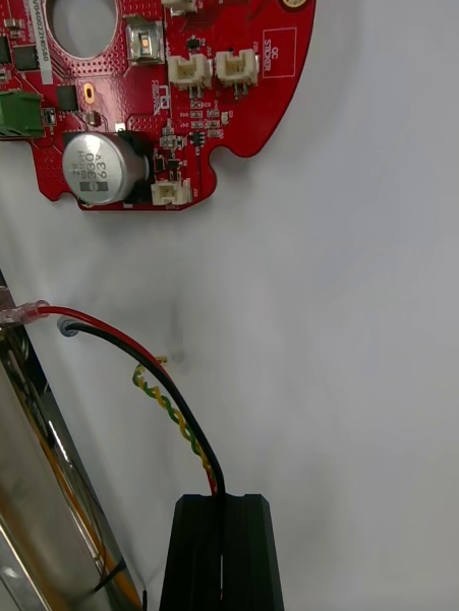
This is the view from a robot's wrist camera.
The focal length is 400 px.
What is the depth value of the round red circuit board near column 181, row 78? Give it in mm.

Maybe 88 mm.

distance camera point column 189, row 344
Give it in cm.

It's 13.0 cm away.

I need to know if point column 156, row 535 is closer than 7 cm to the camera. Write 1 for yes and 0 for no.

0

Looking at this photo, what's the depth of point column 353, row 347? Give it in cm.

13.0 cm, roughly.

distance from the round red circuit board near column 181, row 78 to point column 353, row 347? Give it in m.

They're about 0.091 m apart.

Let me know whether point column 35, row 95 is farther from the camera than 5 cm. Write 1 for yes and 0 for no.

1

